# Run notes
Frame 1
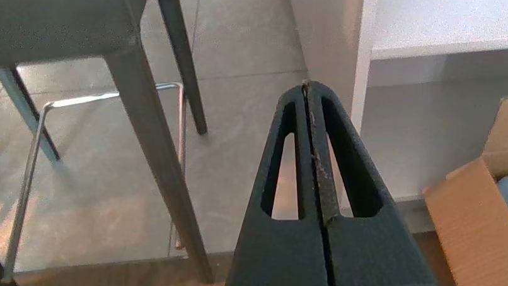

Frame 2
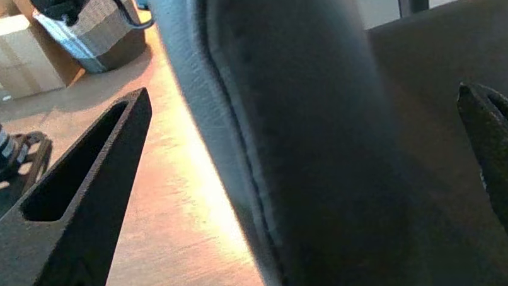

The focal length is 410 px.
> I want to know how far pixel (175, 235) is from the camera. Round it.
The camera is separated from pixel (175, 235) by 104 centimeters.
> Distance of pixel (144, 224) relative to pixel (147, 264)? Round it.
A string stretched from pixel (147, 264) to pixel (144, 224) would measure 13 centimeters.
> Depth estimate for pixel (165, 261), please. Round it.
Pixel (165, 261) sits 99 centimeters from the camera.
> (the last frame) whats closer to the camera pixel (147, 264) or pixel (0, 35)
Of the two, pixel (147, 264) and pixel (0, 35), the one nearest the camera is pixel (147, 264).
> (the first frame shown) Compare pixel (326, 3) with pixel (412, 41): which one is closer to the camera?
Of pixel (326, 3) and pixel (412, 41), the lower depth value goes to pixel (412, 41).
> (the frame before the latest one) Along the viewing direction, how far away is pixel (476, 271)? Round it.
From where the picture was taken, pixel (476, 271) is about 56 centimeters away.
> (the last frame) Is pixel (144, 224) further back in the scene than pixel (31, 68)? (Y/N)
N
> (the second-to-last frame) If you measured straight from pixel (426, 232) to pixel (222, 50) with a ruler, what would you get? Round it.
The estimated distance from pixel (222, 50) to pixel (426, 232) is 81 centimeters.
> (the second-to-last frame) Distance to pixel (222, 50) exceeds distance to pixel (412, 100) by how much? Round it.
The front-to-back separation from pixel (412, 100) back to pixel (222, 50) is 42 centimeters.
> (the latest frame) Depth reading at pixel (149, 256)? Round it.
The depth of pixel (149, 256) is 101 centimeters.
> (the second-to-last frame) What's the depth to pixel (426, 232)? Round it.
The distance from the camera to pixel (426, 232) is 79 centimeters.
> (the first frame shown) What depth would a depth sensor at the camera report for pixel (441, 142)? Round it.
The camera sees pixel (441, 142) at a depth of 78 centimeters.
